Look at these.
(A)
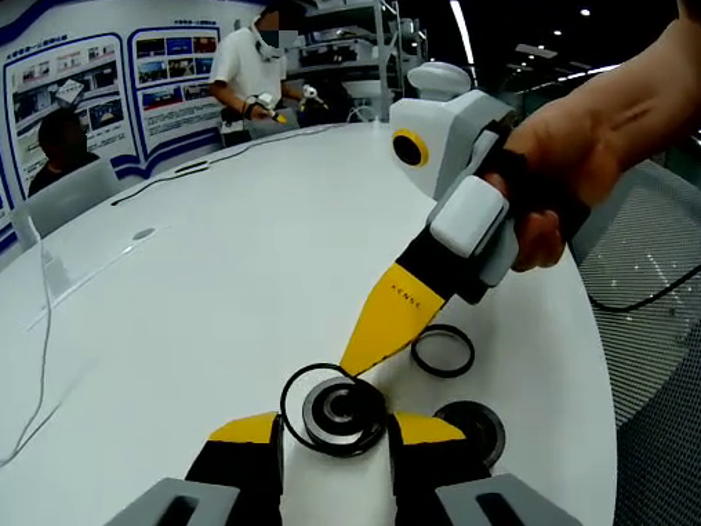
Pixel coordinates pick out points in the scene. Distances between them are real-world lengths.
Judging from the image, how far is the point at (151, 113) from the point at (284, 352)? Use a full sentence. The point at (151, 113) and the point at (284, 352) are 2.37 metres apart.
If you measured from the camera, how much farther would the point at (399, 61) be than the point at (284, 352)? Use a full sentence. Measured from the camera, the point at (399, 61) sits behind the point at (284, 352) by 2.22 metres.
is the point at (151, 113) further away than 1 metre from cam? yep
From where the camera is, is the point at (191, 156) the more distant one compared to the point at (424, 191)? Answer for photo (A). yep
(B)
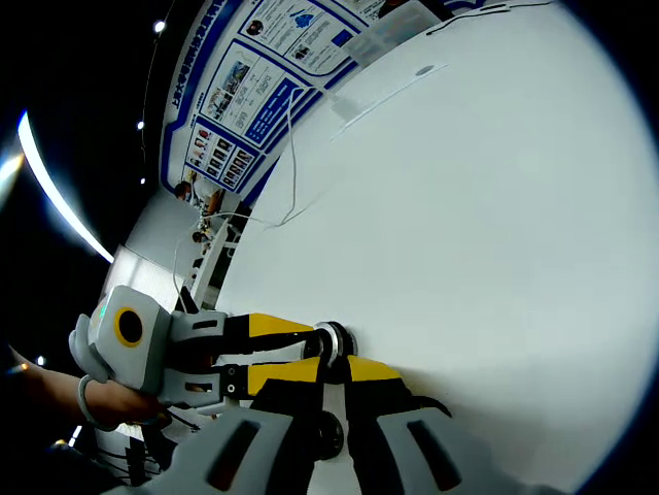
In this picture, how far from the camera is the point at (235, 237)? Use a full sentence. Along the camera's viewing axis, the point at (235, 237) is 2.08 metres out.
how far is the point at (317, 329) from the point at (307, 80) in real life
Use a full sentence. The distance of the point at (307, 80) from the point at (317, 329) is about 2.26 metres.
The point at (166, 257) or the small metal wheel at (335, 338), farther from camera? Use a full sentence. Between the point at (166, 257) and the small metal wheel at (335, 338), the more distant from the lens is the point at (166, 257).
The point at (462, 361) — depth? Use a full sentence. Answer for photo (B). The point at (462, 361) has a depth from the camera of 0.08 metres.
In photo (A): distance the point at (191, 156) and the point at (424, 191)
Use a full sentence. distance from the point at (191, 156) to the point at (424, 191) is roughly 2.52 metres
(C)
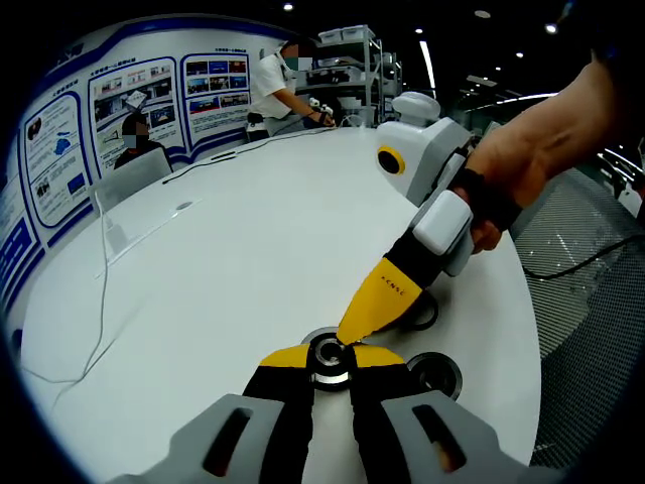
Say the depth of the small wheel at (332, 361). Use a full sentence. The camera's distance to the small wheel at (332, 361) comes out to 0.11 metres.
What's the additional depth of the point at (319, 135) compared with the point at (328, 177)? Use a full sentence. Relative to the point at (328, 177), the point at (319, 135) is further back by 0.66 metres.
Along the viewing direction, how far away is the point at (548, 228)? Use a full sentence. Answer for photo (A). The depth of the point at (548, 228) is 0.13 metres.
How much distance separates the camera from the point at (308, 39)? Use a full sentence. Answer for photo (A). The distance between the lens and the point at (308, 39) is 2.94 metres.
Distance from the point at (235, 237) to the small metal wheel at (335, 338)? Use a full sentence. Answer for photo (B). The point at (235, 237) lies at a distance from the small metal wheel at (335, 338) of about 2.21 metres.
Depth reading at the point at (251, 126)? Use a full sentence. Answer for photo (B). The point at (251, 126) has a depth from the camera of 2.14 metres.
